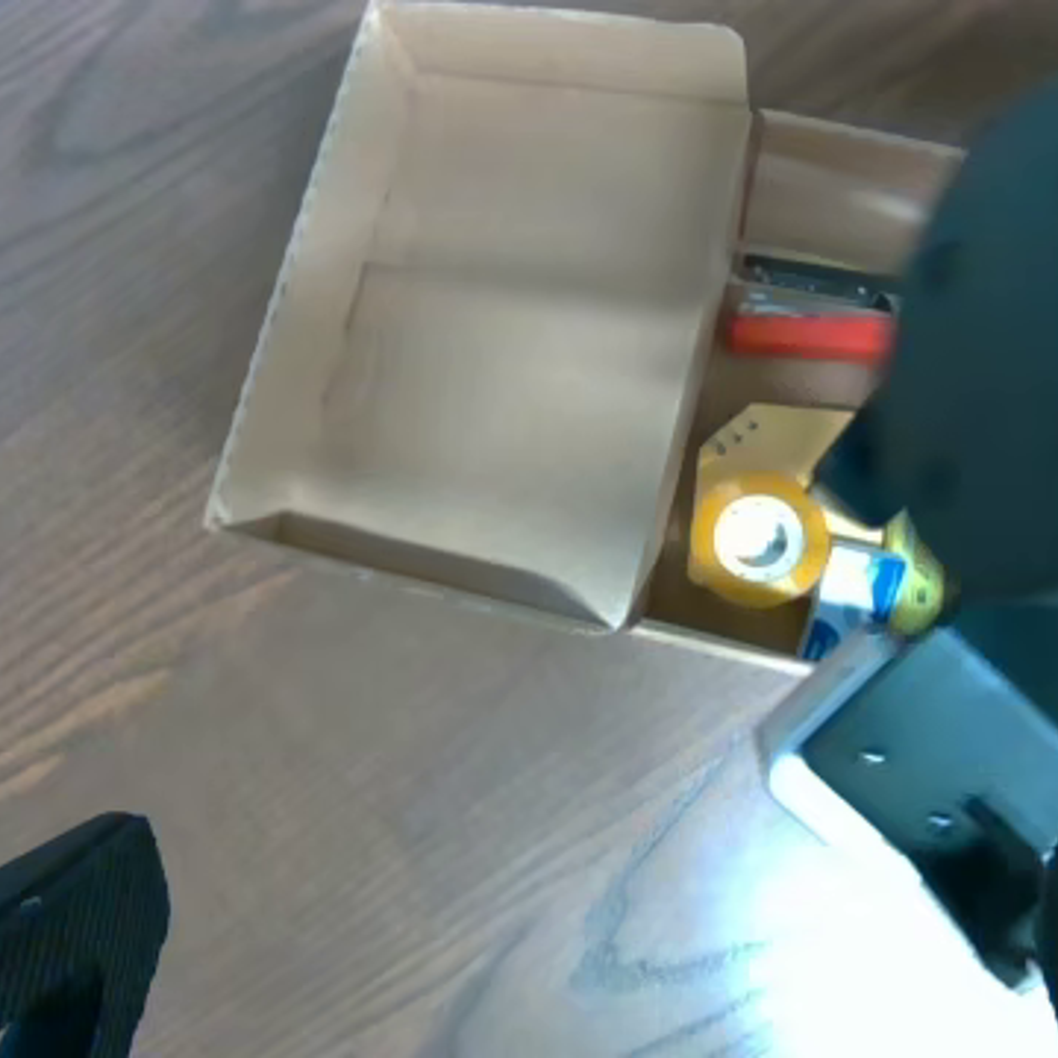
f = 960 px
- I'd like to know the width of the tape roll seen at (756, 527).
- 5.6 cm.
